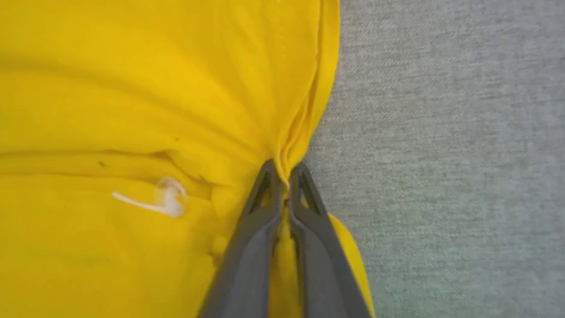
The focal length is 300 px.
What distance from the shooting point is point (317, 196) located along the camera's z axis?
8.4cm

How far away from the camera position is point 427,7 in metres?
0.096

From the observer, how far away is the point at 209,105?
98 millimetres

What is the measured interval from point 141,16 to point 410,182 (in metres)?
0.107

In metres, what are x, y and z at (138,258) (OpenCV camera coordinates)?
(-0.049, 0.034, 0.103)

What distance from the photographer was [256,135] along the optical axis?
0.097 m

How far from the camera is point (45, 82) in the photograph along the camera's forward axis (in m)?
0.104

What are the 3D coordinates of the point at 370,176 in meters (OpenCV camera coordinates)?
(0.029, 0.006, 0.099)

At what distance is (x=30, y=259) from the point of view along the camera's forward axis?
110mm

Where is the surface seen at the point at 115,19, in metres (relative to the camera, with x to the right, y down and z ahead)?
(-0.059, -0.049, 0.102)

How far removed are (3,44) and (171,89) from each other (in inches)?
2.73

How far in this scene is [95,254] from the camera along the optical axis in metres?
0.106

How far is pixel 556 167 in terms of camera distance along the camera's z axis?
0.092 metres

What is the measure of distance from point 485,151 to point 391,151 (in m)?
0.028

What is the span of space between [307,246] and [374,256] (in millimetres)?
38

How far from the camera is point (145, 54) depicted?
0.100 m

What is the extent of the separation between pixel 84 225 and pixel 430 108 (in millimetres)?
124
